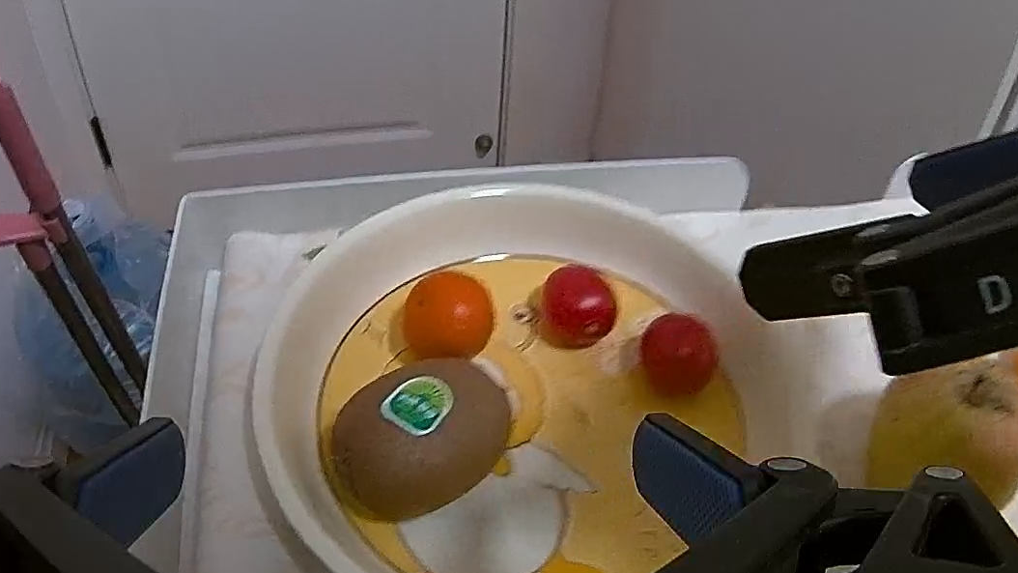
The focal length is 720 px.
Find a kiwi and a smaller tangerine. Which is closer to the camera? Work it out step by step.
Kiwi: at (426, 429), depth ~ 21.7 cm
Smaller tangerine: at (447, 312), depth ~ 26.2 cm
Comparison: 21.7 < 26.2
Closer to the camera: kiwi
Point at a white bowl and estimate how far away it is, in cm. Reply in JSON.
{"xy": [533, 220], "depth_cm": 31.3}
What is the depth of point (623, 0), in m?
1.147
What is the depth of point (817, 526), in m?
0.080
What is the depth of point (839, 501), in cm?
8.5
